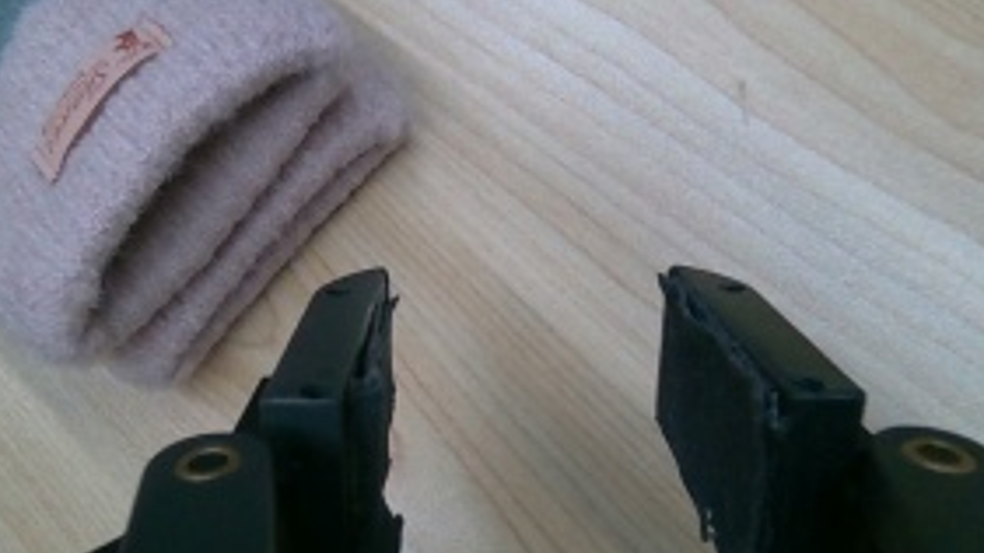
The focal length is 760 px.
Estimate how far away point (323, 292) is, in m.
0.095
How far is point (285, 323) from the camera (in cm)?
15.8
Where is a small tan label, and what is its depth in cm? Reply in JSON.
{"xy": [138, 40], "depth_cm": 13.2}
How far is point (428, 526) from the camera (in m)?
0.144
